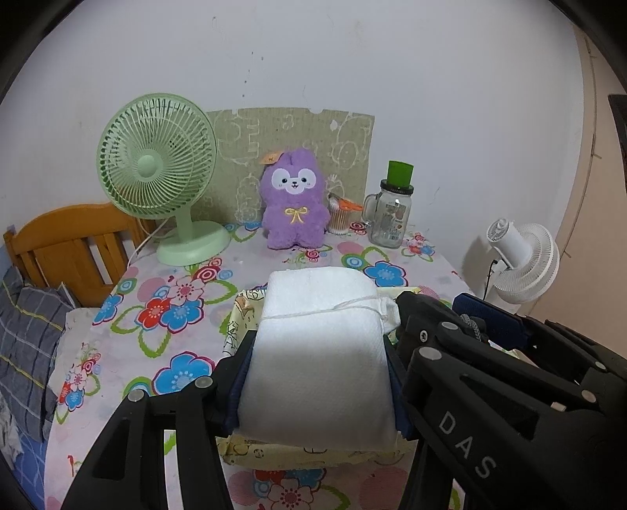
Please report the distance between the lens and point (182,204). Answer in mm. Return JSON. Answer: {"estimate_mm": 344}
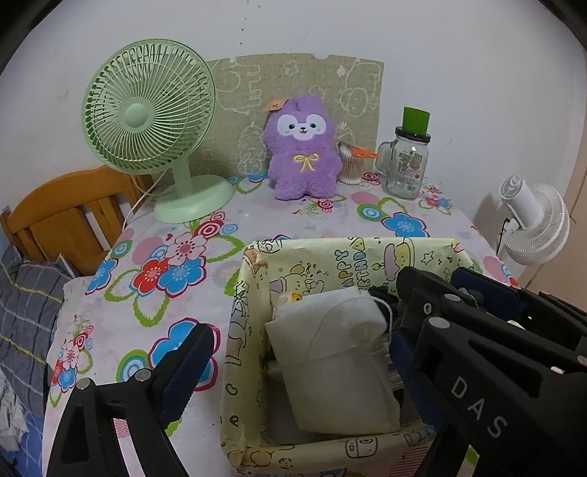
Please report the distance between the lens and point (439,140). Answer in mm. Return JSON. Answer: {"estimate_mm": 498}
